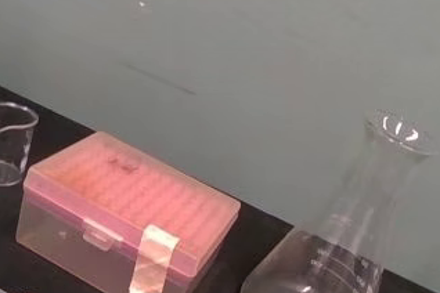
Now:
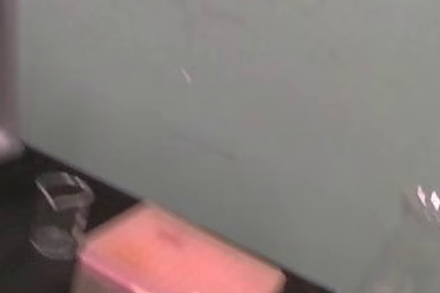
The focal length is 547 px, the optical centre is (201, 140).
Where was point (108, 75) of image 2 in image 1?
[58, 1]
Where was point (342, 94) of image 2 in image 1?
[302, 26]
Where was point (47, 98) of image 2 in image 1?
out of view
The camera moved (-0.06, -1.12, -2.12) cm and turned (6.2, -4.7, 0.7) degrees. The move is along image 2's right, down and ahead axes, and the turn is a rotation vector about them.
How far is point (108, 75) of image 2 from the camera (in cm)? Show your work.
In image 1: (58, 1)
Lens distortion: small
Corrected for the turn = (58, 1) rotated by (-6.2, 4.7, -0.7) degrees = (106, 66)
Disparity in y = 66 − 75 = -9 px, too small to triangulate
Depth ≈ 82.4 cm
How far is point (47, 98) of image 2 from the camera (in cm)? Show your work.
In image 1: out of view, so can't triangulate
Depth ≈ 88.0 cm
